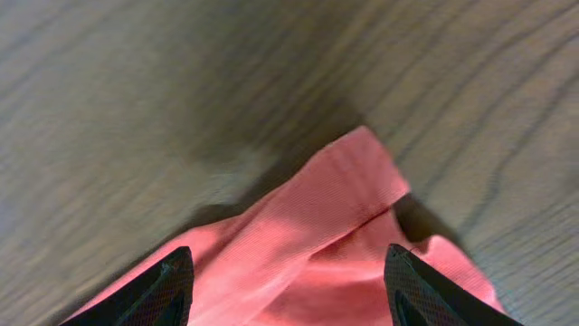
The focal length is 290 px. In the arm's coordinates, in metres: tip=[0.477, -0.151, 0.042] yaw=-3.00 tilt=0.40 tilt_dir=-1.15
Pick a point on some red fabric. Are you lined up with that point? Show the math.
Red fabric: pixel (318, 288)
Spot straight below the gripper: (295, 239)
Error right in the picture ≈ 0.010 m
Error up in the picture ≈ -0.027 m
Picture right, in the arm's axes = (cos(yaw), sin(yaw)) = (cos(-3.00), sin(-3.00)) = (-0.990, -0.141)
Picture up, in the arm's axes = (-sin(yaw), cos(yaw)) = (0.141, -0.990)
Move = error right × picture right + error up × picture up = 0.010 × (-0.990, -0.141) + (-0.027) × (0.141, -0.990) = (-0.014, 0.025) m
Target = tip + move = (0.477, -0.151) + (-0.014, 0.025) = (0.463, -0.126) m
Distance to move = √((-0.014)² + 0.025²) = 0.029 m
Lined up (within 0.02 m)? 0.029 ≥ 0.02, so no
